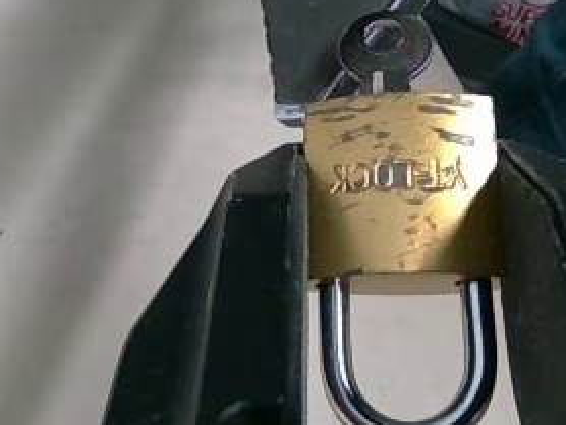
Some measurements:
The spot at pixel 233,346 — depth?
6.6 cm.
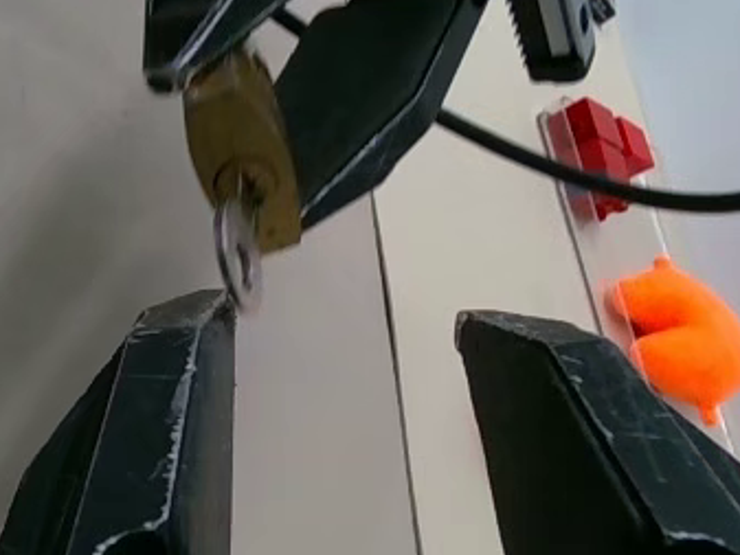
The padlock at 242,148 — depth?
10.2 cm.
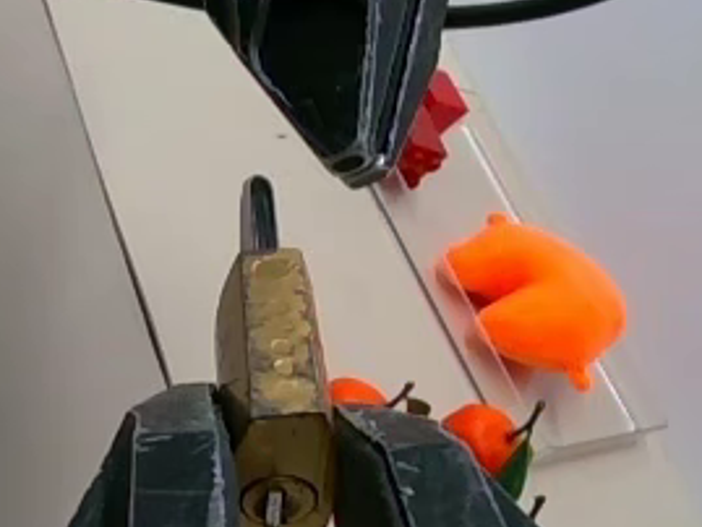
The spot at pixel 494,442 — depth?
44.8 cm.
